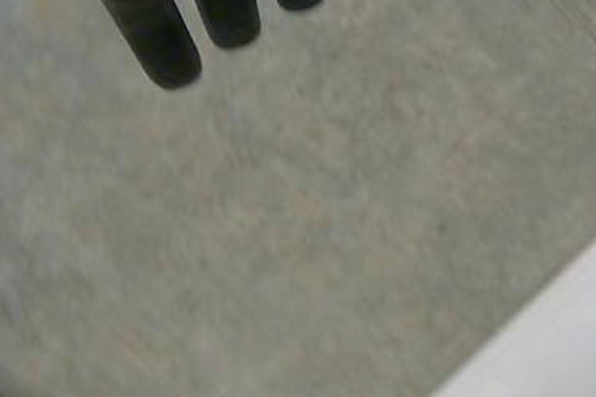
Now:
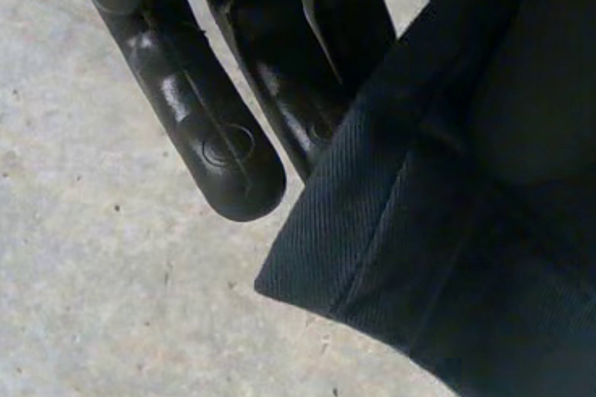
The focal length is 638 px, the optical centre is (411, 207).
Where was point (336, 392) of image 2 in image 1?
[442, 229]
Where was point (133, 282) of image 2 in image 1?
[303, 47]
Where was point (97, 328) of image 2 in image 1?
[256, 76]
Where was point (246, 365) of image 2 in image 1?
[374, 169]
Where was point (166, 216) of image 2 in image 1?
out of view
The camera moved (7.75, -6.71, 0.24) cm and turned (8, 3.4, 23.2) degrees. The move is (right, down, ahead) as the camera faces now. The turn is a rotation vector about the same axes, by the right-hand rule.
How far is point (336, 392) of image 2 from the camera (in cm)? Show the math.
Same point in image 1: (442, 229)
Lens distortion: small
Corrected for the turn = (442, 229) rotated by (-8, -3.4, -23.2) degrees = (429, 310)
Disparity in x = 429 - 336 = 93 px
Pixels from centre = 429 - 411 = 18 px
Depth = (focal length · move right - pixels from centre · move ahead) / disparity = (638 · 7.75 - 18 · 0.24) / 93 = (4944.5 - 4.32) / 93 = 4940.18 / 93 = 53.1 cm
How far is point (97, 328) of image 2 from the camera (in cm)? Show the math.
Same point in image 1: (256, 76)
Lens distortion: small
Corrected for the turn = (256, 76) rotated by (-8, -3.4, -23.2) degrees = (196, 242)
Disparity in x = 196 - 97 = 99 px
Pixels from centre = 196 - 411 = -215 px
Depth = (focal length · move right - pixels from centre · move ahead) / disparity = (638 · 7.75 - (-215) · 0.24) / 99 = (4944.5 - (-51.6)) / 99 = 4996.1 / 99 = 50.5 cm
